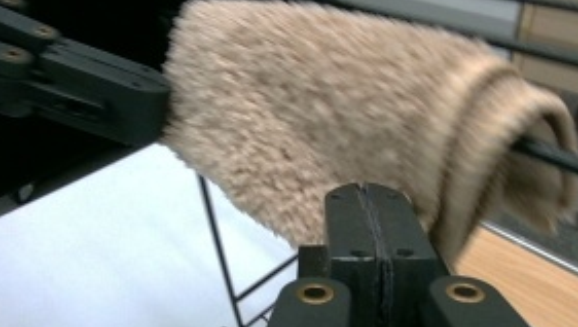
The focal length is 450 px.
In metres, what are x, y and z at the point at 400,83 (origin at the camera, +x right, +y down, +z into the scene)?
(0.029, -0.021, 0.115)

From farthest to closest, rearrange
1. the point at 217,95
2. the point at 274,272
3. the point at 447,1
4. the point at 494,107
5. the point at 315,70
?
the point at 447,1 → the point at 274,272 → the point at 217,95 → the point at 315,70 → the point at 494,107

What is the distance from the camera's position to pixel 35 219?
1.669 feet

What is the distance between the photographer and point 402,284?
76 millimetres

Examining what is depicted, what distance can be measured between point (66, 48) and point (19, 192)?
163.6cm

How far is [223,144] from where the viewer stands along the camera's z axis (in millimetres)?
154

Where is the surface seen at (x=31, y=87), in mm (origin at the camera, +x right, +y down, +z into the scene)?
(-80, -24, 148)

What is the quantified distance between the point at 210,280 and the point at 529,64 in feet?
4.052

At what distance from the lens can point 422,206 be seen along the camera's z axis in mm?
99

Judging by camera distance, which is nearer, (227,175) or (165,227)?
(227,175)

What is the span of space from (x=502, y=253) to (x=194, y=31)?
0.389 metres

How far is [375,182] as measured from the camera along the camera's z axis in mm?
112

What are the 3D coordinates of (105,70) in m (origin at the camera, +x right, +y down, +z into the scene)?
(-0.059, -0.030, 0.153)

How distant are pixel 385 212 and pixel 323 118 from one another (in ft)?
0.158

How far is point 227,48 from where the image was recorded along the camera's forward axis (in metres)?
0.150

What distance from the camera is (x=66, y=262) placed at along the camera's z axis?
45.2cm

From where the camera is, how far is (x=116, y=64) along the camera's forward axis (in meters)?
0.157

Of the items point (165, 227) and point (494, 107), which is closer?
point (494, 107)

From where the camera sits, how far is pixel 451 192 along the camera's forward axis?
102mm

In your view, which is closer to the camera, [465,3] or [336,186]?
[336,186]

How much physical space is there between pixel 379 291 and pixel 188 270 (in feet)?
1.237

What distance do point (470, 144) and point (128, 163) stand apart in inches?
21.07

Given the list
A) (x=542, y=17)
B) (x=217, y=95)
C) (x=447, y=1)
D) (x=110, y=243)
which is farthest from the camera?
(x=447, y=1)
